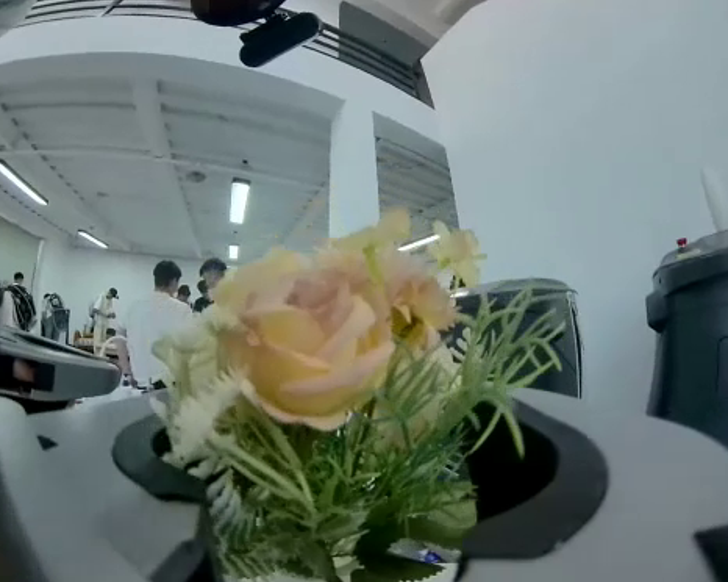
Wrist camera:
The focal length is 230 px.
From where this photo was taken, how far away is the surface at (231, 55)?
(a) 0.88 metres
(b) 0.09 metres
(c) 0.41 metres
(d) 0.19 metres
(a) 0.88 metres

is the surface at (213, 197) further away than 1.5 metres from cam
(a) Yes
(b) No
(a) Yes

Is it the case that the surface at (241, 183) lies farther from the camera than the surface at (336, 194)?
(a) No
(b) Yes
(b) Yes

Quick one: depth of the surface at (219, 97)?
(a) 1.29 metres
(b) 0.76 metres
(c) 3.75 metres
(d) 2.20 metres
(a) 1.29 metres

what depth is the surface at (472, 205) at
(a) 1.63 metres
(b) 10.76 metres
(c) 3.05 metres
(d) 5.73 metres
(a) 1.63 metres

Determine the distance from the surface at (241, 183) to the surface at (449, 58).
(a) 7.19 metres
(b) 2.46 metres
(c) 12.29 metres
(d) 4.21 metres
(b) 2.46 metres

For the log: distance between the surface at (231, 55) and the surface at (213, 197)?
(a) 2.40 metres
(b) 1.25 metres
(a) 2.40 metres

